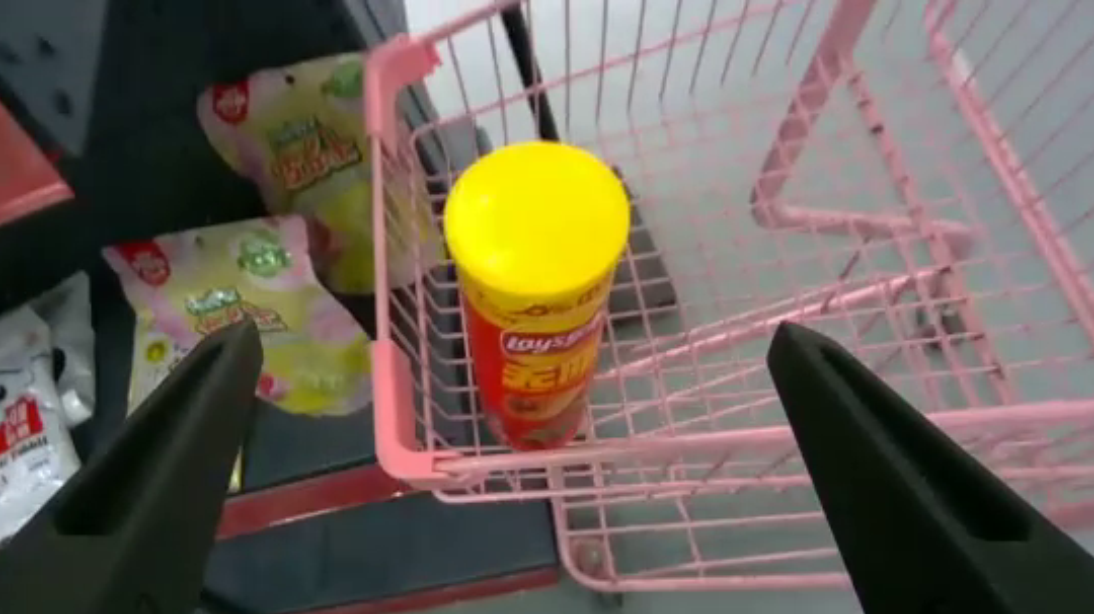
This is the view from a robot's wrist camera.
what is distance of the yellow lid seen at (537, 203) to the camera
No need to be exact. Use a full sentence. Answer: The yellow lid seen at (537, 203) appears at a camera distance of 25 centimetres.
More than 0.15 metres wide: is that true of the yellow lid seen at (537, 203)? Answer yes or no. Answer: no
